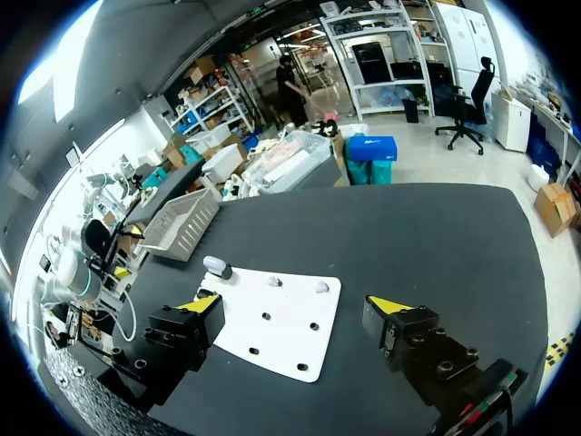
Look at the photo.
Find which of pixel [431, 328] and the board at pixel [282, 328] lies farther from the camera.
the board at pixel [282, 328]
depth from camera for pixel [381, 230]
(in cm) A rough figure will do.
31 cm
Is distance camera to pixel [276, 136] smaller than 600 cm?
yes
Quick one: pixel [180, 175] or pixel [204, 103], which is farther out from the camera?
pixel [204, 103]
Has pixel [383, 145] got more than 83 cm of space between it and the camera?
yes
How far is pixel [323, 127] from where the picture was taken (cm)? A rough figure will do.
119 cm
